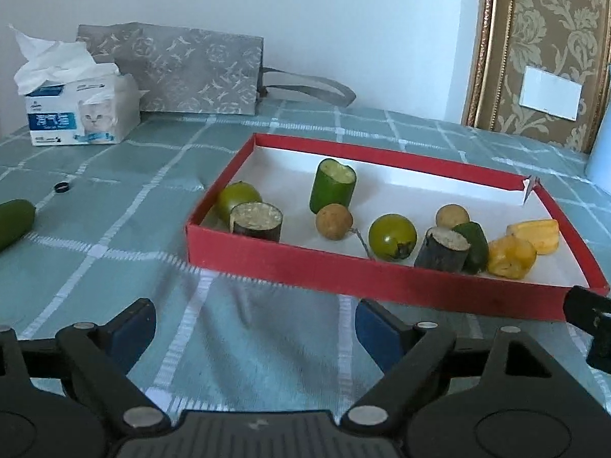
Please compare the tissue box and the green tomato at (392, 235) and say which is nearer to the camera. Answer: green tomato
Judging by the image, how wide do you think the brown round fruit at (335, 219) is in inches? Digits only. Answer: 1.1
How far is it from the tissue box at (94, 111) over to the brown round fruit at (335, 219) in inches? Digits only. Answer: 12.4
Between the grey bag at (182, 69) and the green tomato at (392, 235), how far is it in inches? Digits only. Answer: 15.9
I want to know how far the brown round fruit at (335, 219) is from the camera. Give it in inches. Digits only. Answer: 11.1
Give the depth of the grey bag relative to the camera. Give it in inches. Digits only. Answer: 20.6
